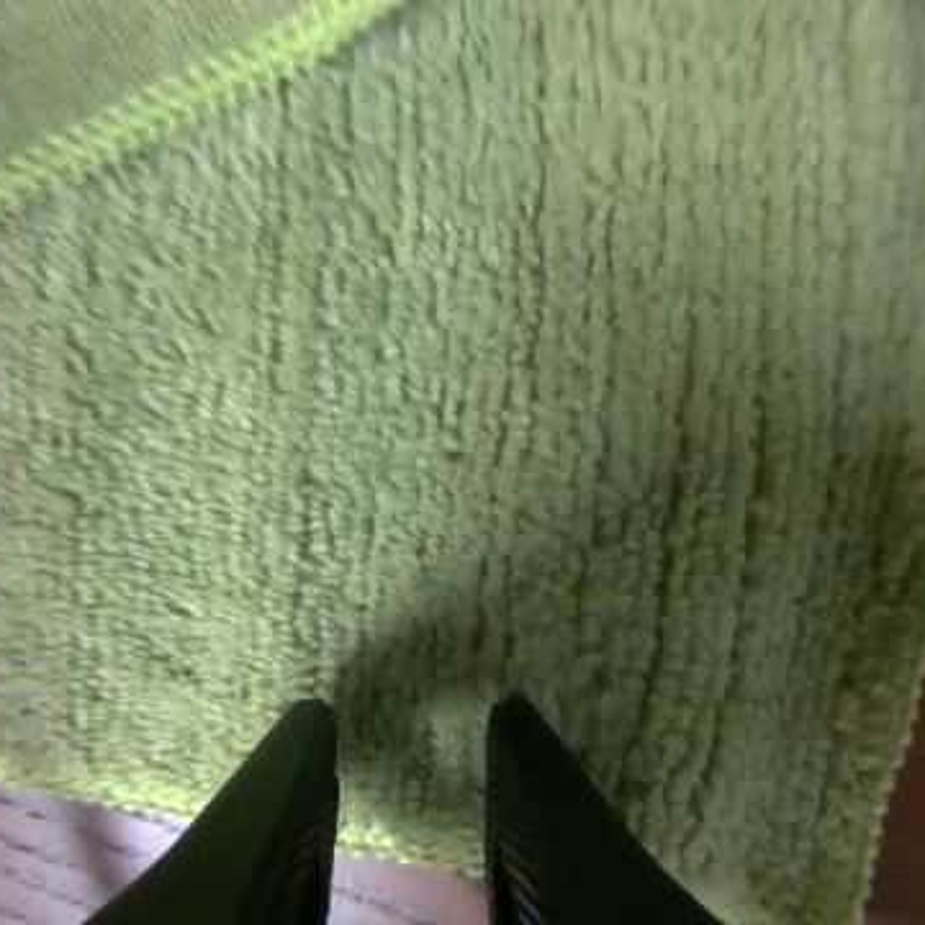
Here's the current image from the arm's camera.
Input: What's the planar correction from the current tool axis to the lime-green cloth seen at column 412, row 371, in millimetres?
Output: 0 mm right / 40 mm up
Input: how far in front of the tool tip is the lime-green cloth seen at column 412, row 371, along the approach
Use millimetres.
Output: 20 mm
